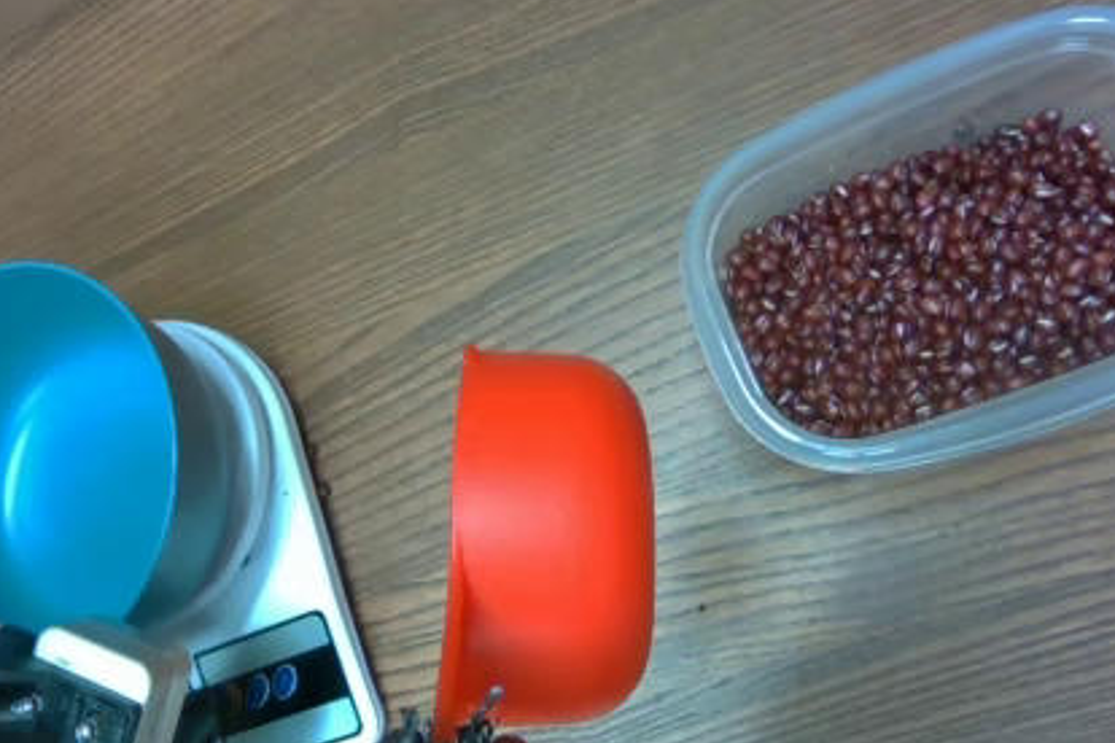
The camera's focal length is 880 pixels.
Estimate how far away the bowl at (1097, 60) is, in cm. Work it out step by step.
Physical size ≈ 12.1 cm
Edges: (913, 63), (1058, 426)
Apparent size = sqrt((1058 - 913)^2 + (426 - 63)^2) = 391 px
Depth = focal length * physical size / apparent size = 880 * 12.1 / 391 = 27.2 cm
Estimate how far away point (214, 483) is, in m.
0.34
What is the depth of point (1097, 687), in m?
0.30
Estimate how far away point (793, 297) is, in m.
0.31
